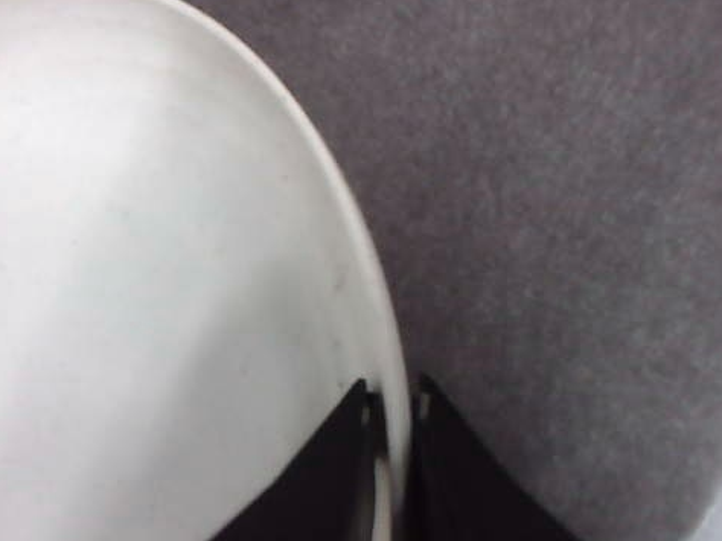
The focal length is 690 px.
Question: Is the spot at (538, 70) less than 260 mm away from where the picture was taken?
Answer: yes

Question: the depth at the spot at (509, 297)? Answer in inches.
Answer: About 5.4 in.

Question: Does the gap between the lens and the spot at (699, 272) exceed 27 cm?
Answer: no

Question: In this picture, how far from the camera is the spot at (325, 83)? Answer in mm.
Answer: That's 152 mm.

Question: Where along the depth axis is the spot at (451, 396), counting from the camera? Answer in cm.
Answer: About 14.0 cm.

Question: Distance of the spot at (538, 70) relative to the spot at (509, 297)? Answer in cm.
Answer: I'd say 4.6 cm.

